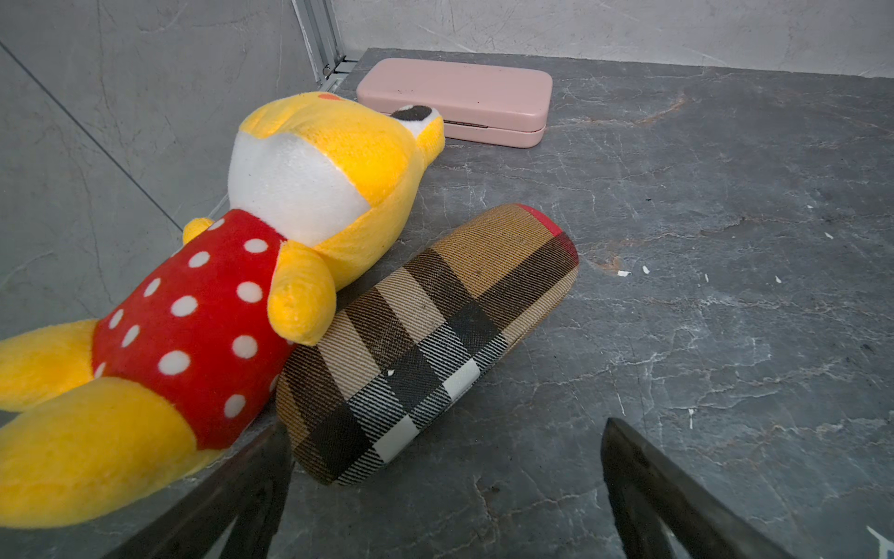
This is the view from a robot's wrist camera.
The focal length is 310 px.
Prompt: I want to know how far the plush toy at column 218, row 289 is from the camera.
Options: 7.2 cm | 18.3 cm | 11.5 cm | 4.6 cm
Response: 11.5 cm

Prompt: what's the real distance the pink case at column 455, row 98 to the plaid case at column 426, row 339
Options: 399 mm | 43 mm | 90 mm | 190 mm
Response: 190 mm

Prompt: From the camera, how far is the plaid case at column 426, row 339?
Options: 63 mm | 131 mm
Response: 131 mm

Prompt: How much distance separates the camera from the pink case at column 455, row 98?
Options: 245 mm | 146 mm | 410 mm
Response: 245 mm

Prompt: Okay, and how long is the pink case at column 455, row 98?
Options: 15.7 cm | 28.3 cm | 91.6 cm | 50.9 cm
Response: 15.7 cm

